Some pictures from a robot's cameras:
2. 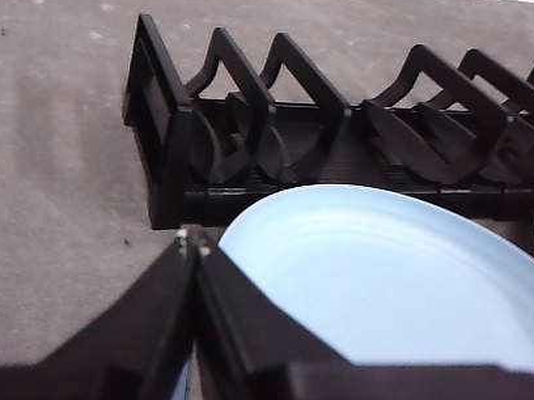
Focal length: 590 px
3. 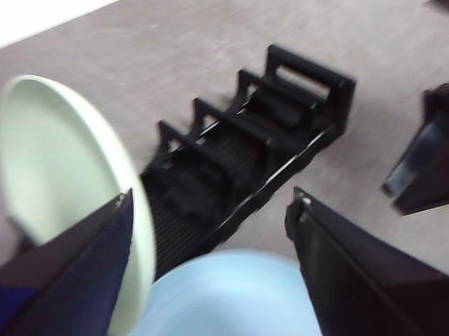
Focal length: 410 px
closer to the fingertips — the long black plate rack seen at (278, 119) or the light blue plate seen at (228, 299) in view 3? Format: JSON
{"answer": "light blue plate"}
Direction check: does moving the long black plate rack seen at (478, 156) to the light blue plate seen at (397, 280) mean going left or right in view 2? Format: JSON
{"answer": "left"}
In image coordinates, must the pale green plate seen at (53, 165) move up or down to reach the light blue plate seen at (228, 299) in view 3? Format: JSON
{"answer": "down"}
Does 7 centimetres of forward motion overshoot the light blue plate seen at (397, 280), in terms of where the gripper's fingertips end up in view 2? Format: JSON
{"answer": false}
